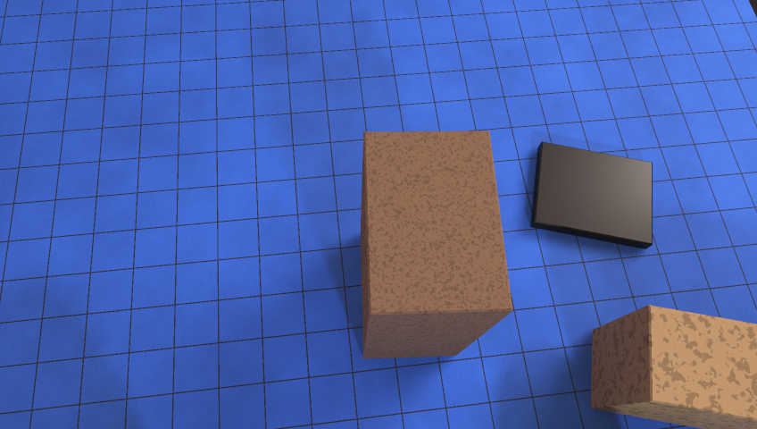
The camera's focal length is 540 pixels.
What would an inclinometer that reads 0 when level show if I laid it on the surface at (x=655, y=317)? Approximately 1°
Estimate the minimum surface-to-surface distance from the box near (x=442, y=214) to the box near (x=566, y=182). Approximately 5.6 cm
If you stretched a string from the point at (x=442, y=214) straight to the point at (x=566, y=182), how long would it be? Approximately 17.1 cm
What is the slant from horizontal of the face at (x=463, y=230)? Approximately 0°
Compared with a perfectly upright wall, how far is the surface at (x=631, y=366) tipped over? Approximately 0°
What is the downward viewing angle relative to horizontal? Approximately 68°
